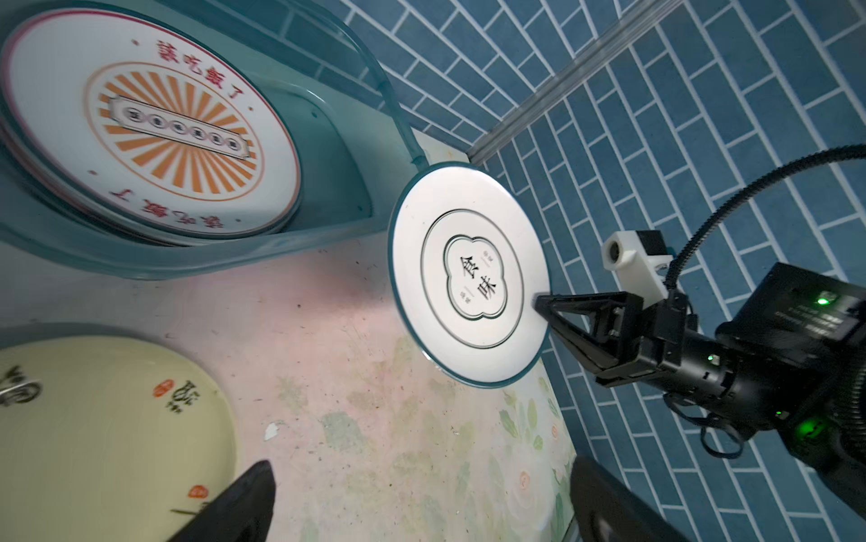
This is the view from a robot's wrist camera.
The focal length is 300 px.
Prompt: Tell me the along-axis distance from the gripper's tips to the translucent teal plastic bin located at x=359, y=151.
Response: 0.41 m forward.

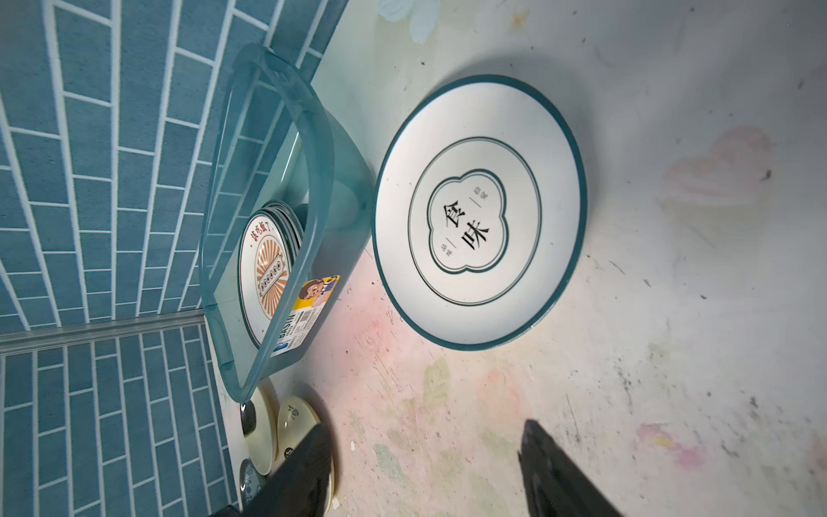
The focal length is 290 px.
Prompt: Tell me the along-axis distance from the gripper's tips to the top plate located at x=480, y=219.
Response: 0.15 m forward.

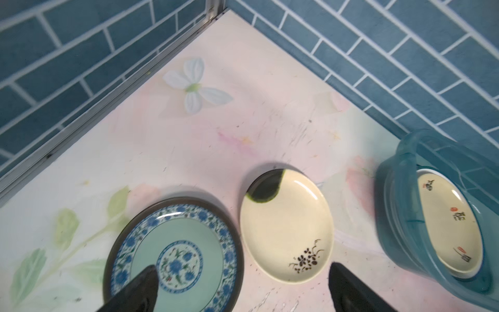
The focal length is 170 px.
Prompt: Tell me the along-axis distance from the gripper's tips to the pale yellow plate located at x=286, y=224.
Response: 0.14 m forward.

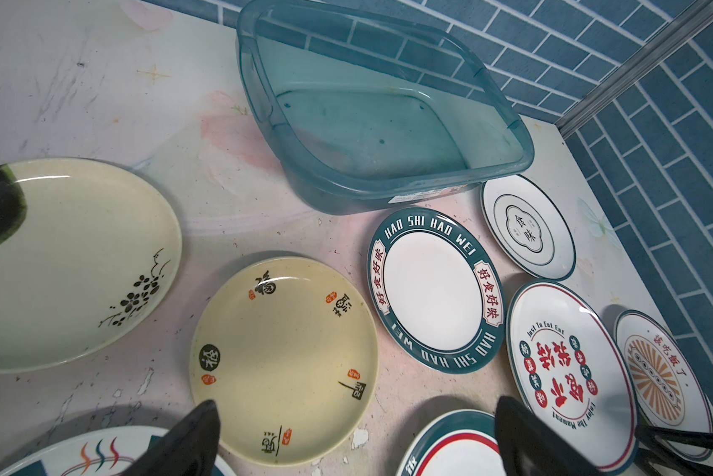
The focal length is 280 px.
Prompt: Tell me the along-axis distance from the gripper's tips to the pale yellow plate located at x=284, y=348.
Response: 0.12 m forward.

